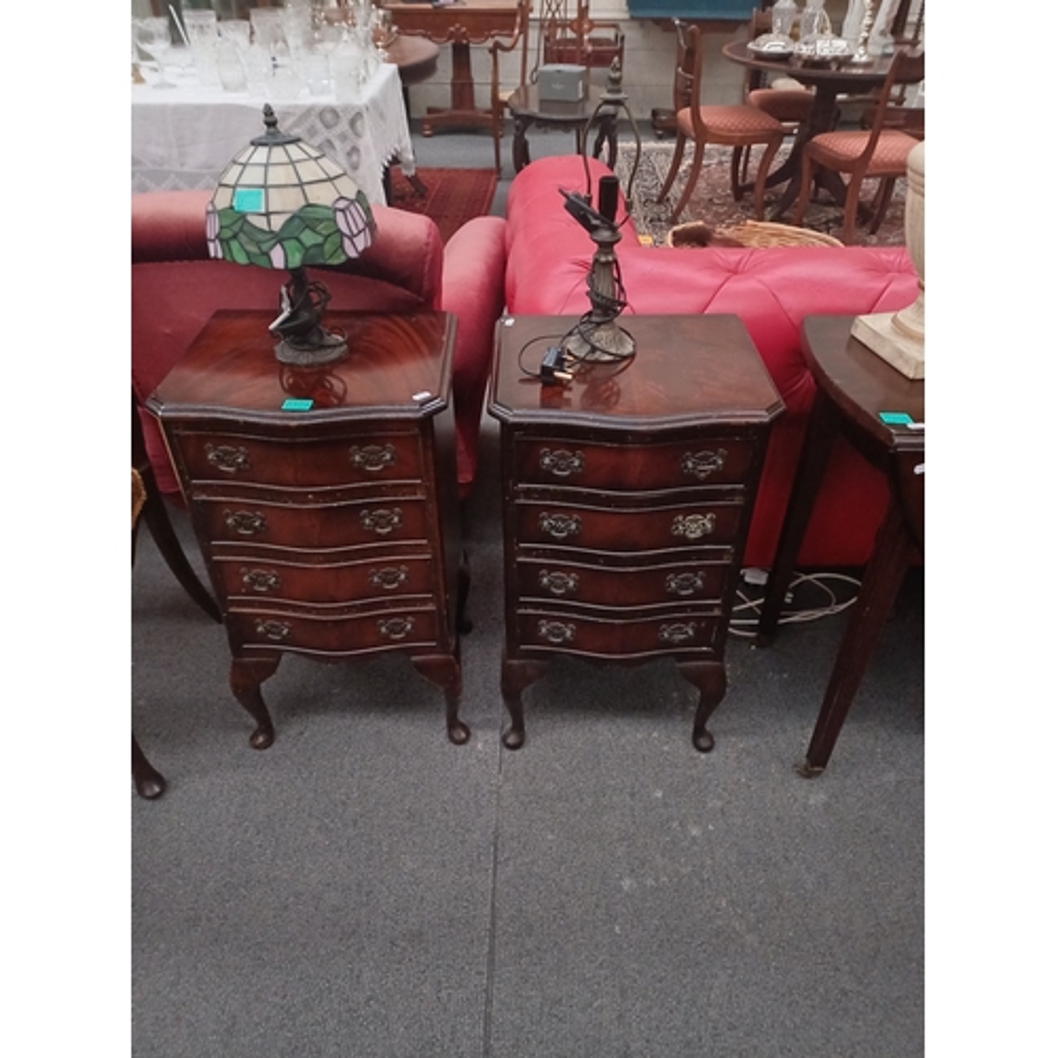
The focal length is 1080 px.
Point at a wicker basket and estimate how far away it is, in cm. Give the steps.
Position in the image: (775, 235)
Edge pixels: (718, 231), (843, 244)
Size in pixels = sqrt((843 - 718)**2 + (244 - 231)**2) = 126 px
Physical size ~ 35.4 cm
Depth = focal length * physical size / size in pixels = 1080 * 35.4 / 126 = 303.4 cm
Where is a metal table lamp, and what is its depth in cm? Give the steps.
Position in the image: (290, 231)
Edge pixels: (265, 104), (318, 365)
Size in pixels = sqrt((318 - 265)**2 + (365 - 104)**2) = 266 px
Physical size ~ 46.3 cm
Depth = focal length * physical size / size in pixels = 1080 * 46.3 / 266 = 188.0 cm
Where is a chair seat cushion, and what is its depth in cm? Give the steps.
Position in the image: (855, 147)
Edge pixels: (809, 149), (910, 151)
Size in pixels = sqrt((910 - 809)**2 + (151 - 149)**2) = 101 px
Physical size ~ 40.4 cm
Depth = focal length * physical size / size in pixels = 1080 * 40.4 / 101 = 432.0 cm
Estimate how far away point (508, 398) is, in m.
1.959
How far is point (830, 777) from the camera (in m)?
2.347
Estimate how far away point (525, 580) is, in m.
2.139
